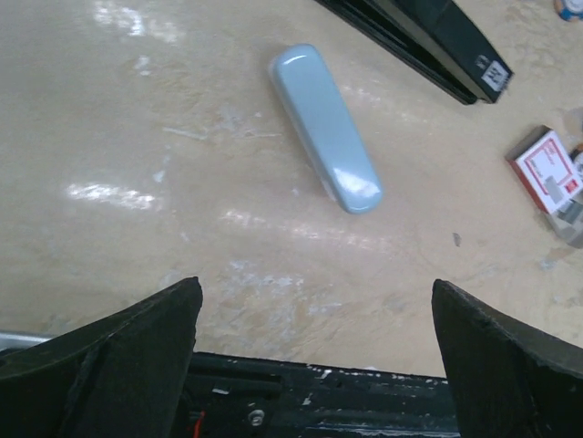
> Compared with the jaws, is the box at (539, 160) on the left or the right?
For the box at (539, 160), it's right.
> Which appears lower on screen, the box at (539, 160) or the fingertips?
In the photo, the fingertips appear lower than the box at (539, 160).
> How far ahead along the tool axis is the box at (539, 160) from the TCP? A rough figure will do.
Still 16 cm.
